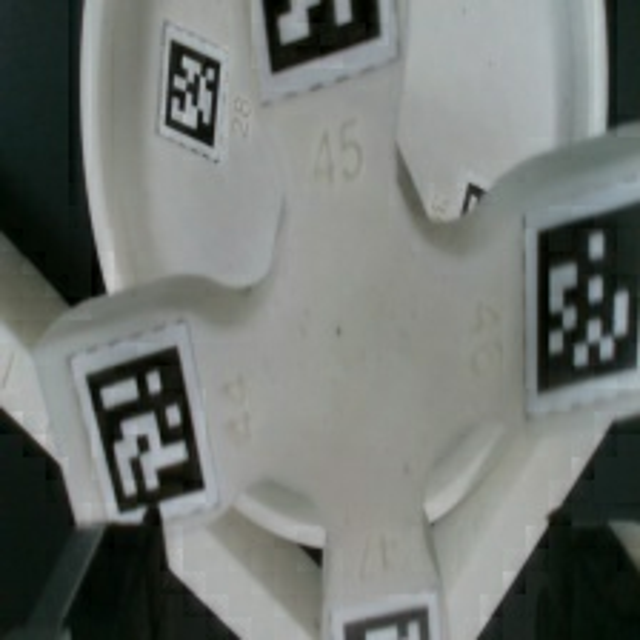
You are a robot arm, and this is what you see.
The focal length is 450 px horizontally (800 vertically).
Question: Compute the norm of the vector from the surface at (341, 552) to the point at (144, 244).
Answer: ~0.136 meters

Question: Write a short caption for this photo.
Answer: An off-white plastic fixture with black-and-white square markers attached to its arms.

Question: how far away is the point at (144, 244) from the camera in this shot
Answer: ~0.197 meters

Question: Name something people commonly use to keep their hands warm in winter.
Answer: People commonly wear gloves or mittens to keep their hands warm in winter.

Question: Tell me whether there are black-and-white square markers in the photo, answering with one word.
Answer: Yes

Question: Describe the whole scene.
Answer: A close-up shows an off-white structure with several arms spreading from a central area, set against a dark background. Black-and-white square markers are stuck to the arms and to a rimmed surface behind them. Faint numbers are embossed next to some of the markers.

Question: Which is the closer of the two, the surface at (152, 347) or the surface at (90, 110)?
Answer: the surface at (152, 347)

